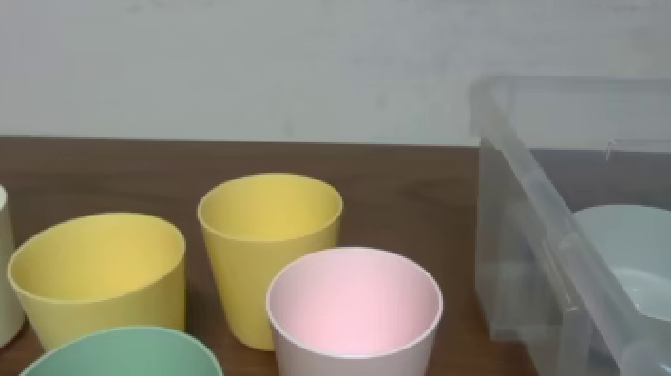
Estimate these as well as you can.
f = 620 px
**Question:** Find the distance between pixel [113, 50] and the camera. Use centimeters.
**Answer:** I'd estimate 57.6 cm.

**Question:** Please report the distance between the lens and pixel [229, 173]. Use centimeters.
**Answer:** Depth: 55.0 cm.

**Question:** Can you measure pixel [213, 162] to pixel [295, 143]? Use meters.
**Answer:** About 0.084 m apart.

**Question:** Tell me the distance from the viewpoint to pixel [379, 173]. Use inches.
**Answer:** The camera is 21.8 in from pixel [379, 173].

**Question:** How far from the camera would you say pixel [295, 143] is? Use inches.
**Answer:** I'd estimate 24.0 in.

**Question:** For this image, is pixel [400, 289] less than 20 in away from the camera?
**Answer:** Yes.

